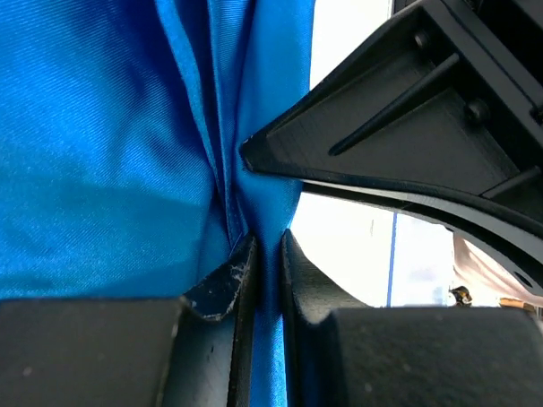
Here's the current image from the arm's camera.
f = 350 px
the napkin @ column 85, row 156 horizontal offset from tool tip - left: 6 cm
